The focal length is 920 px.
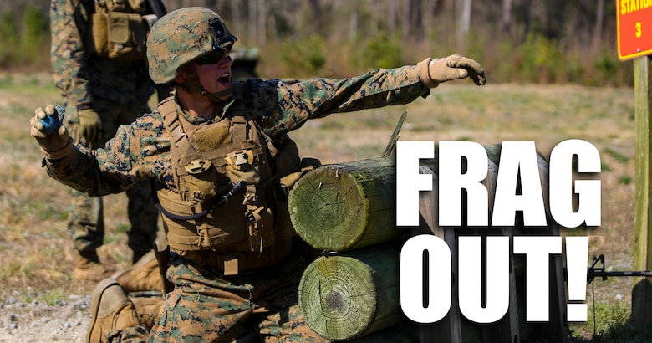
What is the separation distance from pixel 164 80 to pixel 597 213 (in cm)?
228

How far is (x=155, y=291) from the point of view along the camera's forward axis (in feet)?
20.8

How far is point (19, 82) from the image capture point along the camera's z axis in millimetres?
23859

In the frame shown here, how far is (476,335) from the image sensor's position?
448 centimetres

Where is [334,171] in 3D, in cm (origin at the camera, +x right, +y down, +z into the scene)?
(4, 0, 398)

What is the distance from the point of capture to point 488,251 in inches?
172

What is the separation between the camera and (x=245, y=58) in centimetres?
2109

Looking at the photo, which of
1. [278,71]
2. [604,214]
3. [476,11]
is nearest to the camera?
[604,214]

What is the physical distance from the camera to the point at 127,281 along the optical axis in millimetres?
5734

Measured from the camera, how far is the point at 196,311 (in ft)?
14.9

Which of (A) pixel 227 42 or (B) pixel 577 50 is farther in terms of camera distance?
(B) pixel 577 50

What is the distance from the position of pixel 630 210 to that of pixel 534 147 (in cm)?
527

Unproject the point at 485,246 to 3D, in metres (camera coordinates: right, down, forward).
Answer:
(0.77, 0.36, 4.47)

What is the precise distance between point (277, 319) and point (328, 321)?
52cm

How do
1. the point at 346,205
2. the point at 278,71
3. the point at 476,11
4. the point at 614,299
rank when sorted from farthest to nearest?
the point at 476,11 > the point at 278,71 > the point at 614,299 > the point at 346,205

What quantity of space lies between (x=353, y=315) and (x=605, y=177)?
803 centimetres

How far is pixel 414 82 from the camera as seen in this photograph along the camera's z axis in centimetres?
430

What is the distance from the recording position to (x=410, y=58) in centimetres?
2830

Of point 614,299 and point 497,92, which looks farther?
point 497,92

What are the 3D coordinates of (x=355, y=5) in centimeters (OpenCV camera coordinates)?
(159, -889, 4931)

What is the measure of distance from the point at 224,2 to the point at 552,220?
49198 millimetres

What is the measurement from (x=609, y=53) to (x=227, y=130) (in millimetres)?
24818

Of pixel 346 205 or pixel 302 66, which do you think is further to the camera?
pixel 302 66
